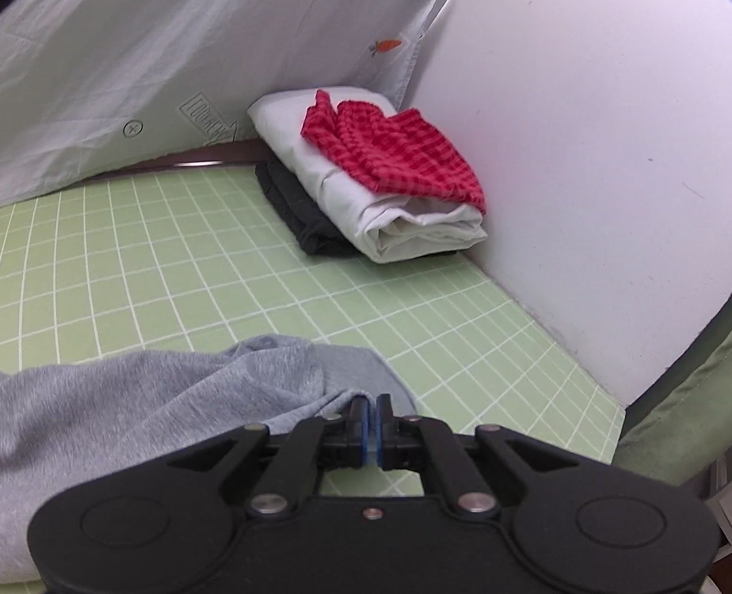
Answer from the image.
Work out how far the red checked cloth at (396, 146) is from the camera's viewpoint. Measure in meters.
0.390 meters
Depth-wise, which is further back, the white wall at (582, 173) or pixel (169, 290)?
The white wall at (582, 173)
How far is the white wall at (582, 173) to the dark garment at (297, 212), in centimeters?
36.9 centimeters
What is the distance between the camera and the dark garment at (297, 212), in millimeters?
397 millimeters
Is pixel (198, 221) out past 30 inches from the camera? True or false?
False
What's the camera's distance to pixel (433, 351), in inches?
13.5 inches
